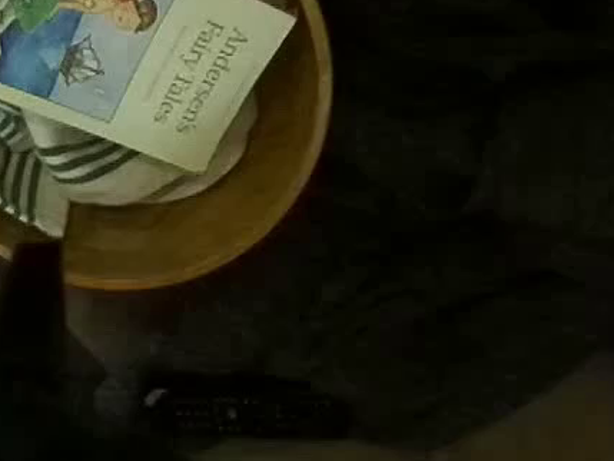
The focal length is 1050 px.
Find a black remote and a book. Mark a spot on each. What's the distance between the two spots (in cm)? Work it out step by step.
Black remote: pixel (244, 410), depth ~ 87.1 cm
Book: pixel (108, 19), depth ~ 63.5 cm
Difference in the image plane ~ 31.3 cm
Depth difference = 87.1 - 63.5 = 23.6 cm
Straight-line distance = sqrt(difference in the image plane**2 + depth difference**2) = sqrt(31.3**2 + 23.6**2) = 39.2 cm
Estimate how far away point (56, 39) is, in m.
0.639
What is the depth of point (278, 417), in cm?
86.5
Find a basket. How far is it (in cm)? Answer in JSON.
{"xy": [317, 83], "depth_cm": 63.2}
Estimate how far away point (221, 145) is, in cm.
71.6
